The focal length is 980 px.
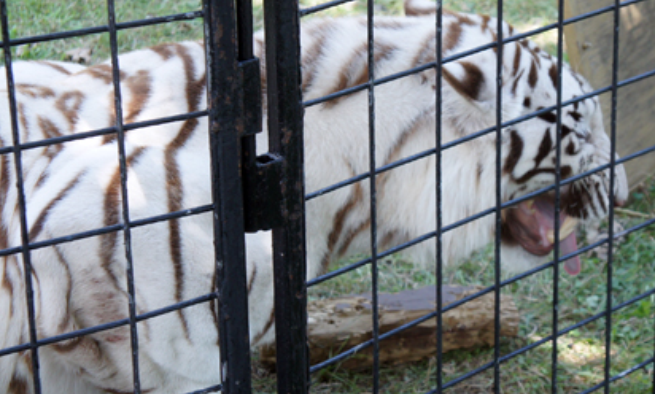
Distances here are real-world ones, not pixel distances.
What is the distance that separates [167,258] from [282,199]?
552 mm

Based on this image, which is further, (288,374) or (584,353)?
(584,353)

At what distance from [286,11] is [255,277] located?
33.6 inches

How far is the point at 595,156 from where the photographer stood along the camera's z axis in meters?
2.88

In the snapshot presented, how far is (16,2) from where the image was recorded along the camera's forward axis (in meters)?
4.61

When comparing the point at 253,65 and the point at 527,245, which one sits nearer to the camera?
the point at 253,65

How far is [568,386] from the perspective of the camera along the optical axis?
10.1 feet

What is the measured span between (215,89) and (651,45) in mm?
3060

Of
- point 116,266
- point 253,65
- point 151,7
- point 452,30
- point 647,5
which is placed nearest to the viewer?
point 253,65

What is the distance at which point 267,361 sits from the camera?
125 inches

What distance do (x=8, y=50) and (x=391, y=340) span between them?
76.6 inches

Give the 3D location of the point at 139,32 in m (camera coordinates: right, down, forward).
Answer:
(-0.89, -0.77, 4.68)

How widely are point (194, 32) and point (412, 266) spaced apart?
5.47 ft

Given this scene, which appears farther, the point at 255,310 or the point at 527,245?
the point at 527,245

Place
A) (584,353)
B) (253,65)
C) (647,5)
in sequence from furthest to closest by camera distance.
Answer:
(647,5) → (584,353) → (253,65)

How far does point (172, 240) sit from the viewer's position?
2240 mm

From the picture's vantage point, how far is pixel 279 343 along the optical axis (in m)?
1.89

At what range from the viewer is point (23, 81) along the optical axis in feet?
8.78

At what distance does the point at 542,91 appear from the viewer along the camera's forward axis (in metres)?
2.69

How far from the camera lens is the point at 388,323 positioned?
312 centimetres

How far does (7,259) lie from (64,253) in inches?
5.6

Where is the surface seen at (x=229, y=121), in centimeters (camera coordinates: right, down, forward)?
(-17, -13, 167)

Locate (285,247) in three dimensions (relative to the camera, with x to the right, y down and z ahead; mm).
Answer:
(-78, 93, 1810)
